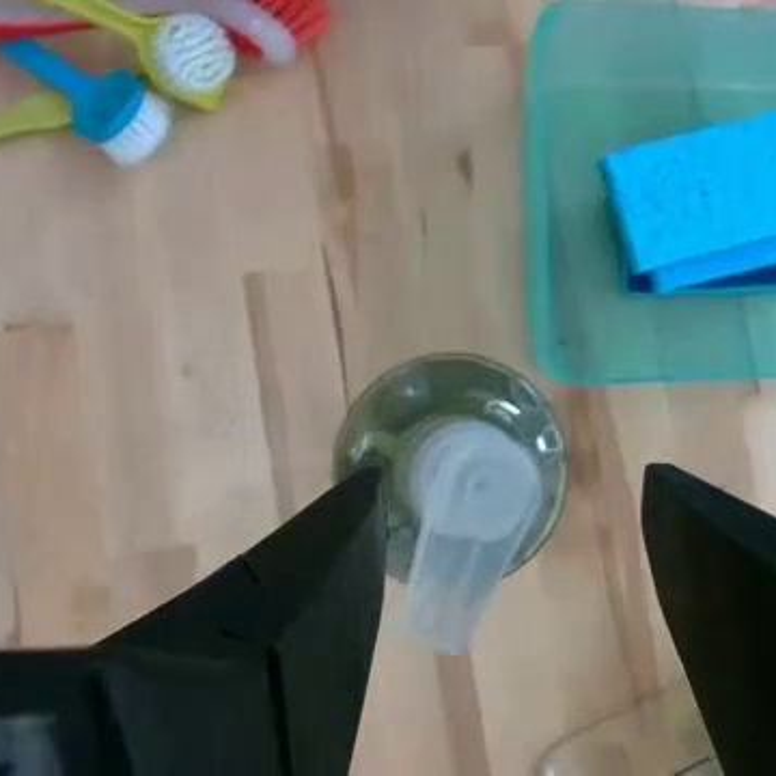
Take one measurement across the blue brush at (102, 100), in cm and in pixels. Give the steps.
Real span ≈ 8.3 cm
Opposite edges: (40, 43), (156, 150)
Span in the image = √((156 − 40)² + (150 − 43)²) = 158 px
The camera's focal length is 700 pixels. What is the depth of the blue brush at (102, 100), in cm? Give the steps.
Depth = focal length × real span ÷ span in the image = 700 × 8.3 ÷ 158 = 36.8 cm
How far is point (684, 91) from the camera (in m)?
0.408
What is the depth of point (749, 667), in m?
0.076
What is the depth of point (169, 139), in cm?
37.0
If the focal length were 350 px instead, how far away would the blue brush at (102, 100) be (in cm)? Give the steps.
Depth = focal length × real span ÷ span in the image = 350 × 8.3 ÷ 158 = 18.4 cm
